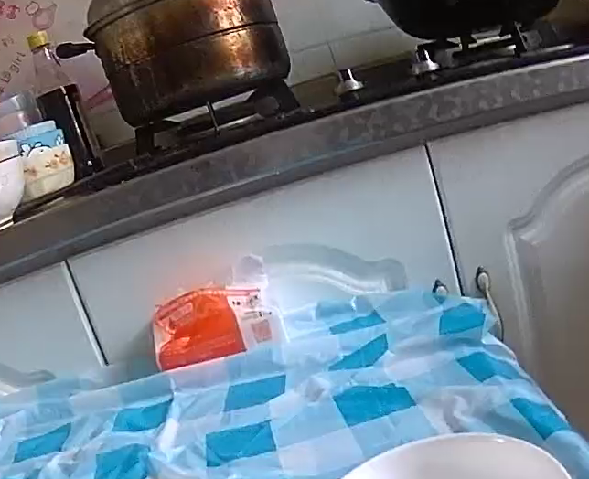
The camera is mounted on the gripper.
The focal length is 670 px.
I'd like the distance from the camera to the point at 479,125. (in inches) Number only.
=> 26.1
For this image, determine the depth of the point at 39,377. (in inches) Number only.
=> 26.4
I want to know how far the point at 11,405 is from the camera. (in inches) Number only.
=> 24.8
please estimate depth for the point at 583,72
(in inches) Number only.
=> 25.4
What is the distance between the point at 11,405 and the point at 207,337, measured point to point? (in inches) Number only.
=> 8.8
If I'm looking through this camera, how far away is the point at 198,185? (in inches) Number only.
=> 24.8
